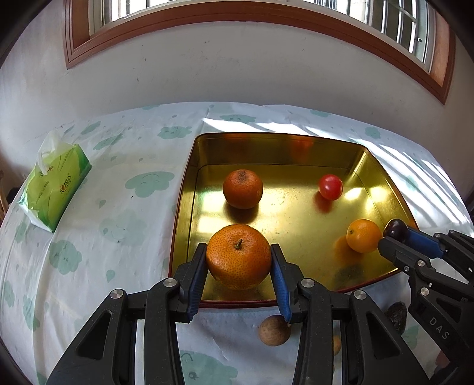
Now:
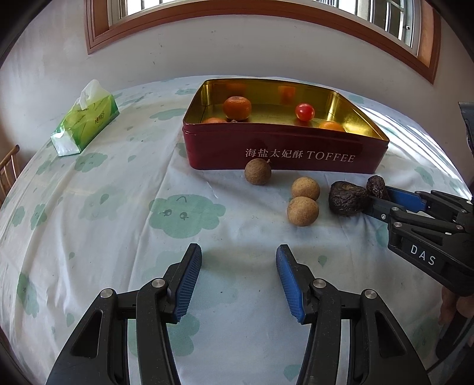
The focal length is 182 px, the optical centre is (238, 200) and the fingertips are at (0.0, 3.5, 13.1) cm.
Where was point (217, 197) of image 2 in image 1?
[228, 358]
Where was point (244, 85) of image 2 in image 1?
[248, 138]
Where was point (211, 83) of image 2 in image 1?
[205, 139]
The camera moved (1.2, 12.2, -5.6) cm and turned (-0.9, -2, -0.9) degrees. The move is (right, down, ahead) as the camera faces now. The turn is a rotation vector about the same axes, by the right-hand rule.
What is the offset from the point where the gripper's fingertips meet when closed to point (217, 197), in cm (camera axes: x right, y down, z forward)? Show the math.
Match in image 1: (228, 358)
Lens distortion: too large to triangulate
Depth by eye ≈ 15.9 cm
Right of the camera = (x − centre x) × depth / focal length = (217 − 238) × 15.9 / 182 = -1.8 cm
Down from the camera = (y − centre y) × depth / focal length = (197 − 200) × 15.9 / 182 = -0.3 cm
From the fingertips = (right, down, depth) − fingertips = (-1.8, -0.3, 15.9) − (0.0, 3.5, 13.1) = (-1.8, -3.8, 2.8) cm
If I closed now, would that point be between the fingertips? no
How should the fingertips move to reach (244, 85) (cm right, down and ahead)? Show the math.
Match in image 1: (248, 138)
Lens distortion: too large to triangulate
Depth by eye ≈ 26.5 cm
Right of the camera ≈ 1.2 cm
Down from the camera ≈ -19.5 cm
From the fingertips = (right, down, depth) − fingertips = (1.2, -19.5, 26.5) − (0.0, 3.5, 13.1) = (1.2, -23.0, 13.4) cm
If I closed now, would that point be between the fingertips? no
